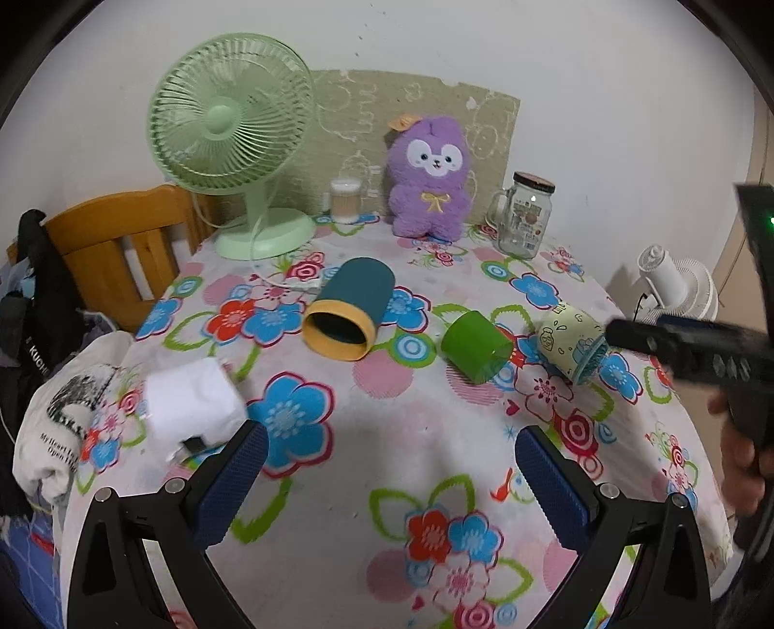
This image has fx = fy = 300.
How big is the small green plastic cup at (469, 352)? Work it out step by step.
Real span ≈ 5.2 cm
Endpoints: (455, 368), (495, 326)
Span in pixels = sqrt((495 - 455)^2 + (368 - 326)^2) = 58 px
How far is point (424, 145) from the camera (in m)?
0.40
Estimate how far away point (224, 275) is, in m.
0.36
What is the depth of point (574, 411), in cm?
24.7
